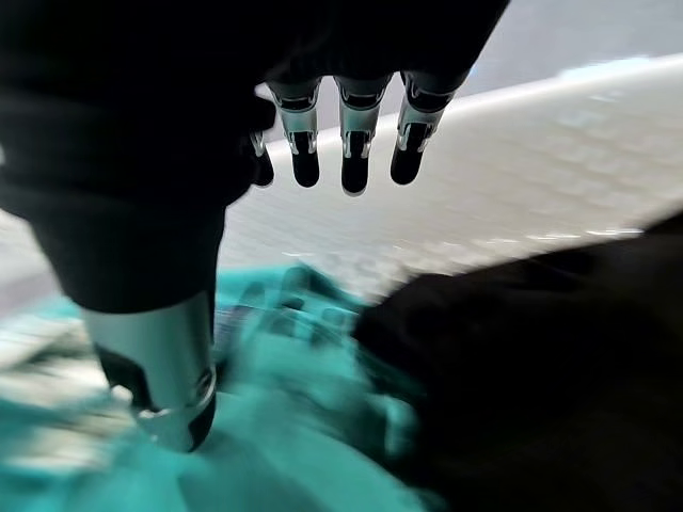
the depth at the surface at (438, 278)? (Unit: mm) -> 218
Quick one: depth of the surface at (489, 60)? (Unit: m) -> 0.379
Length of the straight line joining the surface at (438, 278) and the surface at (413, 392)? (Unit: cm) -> 9.5
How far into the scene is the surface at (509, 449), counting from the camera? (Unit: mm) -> 109
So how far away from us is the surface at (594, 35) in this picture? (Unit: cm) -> 35.3
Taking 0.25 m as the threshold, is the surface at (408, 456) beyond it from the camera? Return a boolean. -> False
